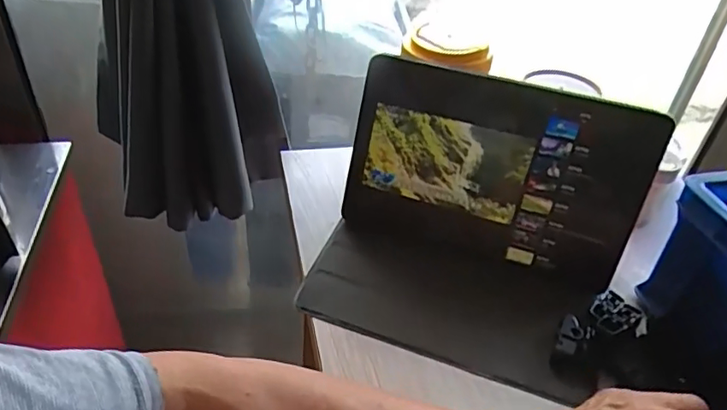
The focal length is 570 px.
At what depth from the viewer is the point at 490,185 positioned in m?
0.53

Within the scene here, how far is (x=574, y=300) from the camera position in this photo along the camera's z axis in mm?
515

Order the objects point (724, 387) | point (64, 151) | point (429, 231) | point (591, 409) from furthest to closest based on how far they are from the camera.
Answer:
point (64, 151) > point (429, 231) > point (724, 387) > point (591, 409)

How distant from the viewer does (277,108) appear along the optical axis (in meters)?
0.65

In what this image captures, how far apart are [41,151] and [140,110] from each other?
18.1 cm

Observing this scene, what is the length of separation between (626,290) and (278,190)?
53.4 centimetres

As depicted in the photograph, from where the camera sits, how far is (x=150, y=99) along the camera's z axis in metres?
0.60

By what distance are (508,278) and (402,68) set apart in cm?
21.6

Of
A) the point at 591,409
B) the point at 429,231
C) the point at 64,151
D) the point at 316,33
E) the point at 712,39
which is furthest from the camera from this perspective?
the point at 316,33

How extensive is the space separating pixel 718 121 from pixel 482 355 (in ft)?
2.44

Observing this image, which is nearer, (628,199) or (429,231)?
(628,199)

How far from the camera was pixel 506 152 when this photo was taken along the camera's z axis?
0.52 m

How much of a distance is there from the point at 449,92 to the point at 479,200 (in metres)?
0.10

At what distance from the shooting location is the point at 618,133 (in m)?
0.48

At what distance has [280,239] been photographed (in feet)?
3.60

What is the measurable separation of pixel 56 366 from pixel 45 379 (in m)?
0.01

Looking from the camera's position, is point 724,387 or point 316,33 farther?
point 316,33

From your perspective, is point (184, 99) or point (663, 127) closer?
point (663, 127)

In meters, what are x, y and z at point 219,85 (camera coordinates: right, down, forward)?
(-0.146, -0.121, 0.568)

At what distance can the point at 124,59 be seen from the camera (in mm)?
581

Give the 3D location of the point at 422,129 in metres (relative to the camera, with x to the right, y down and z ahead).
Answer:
(0.053, -0.068, 0.521)

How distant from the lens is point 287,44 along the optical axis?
112.7 cm

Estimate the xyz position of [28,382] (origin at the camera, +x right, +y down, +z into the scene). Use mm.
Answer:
(-163, 86, 263)
